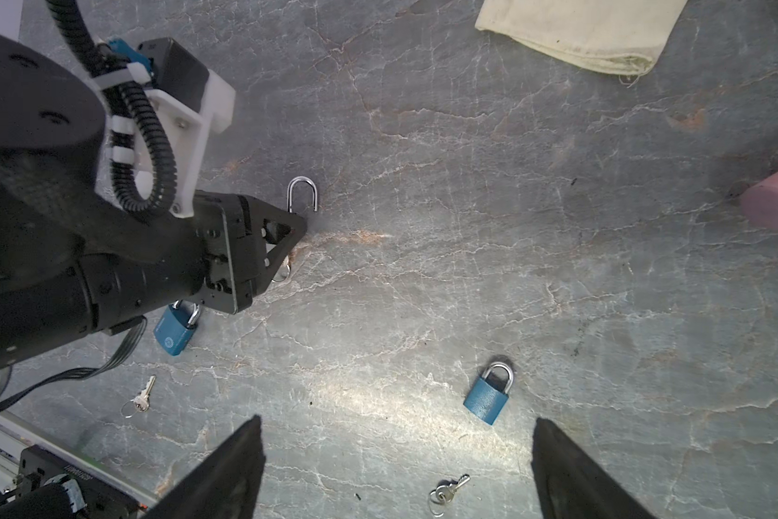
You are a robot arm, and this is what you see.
Operator: With the camera looking straight north, which compass direction, west or east, leads from the padlock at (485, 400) toward the key at (141, 402)?
Robot: west
Operator: If both were the same real size, which would look smaller in the photo: the padlock or the key at (141, 402)?
Robot: the key
Operator: Measured horizontally, which side edge of the photo is a shorter distance from the key at (141, 402): left or right?
Robot: left
Operator: Would a student be correct in claiming the camera is closer to the padlock than to the key at (141, 402)?
Robot: yes
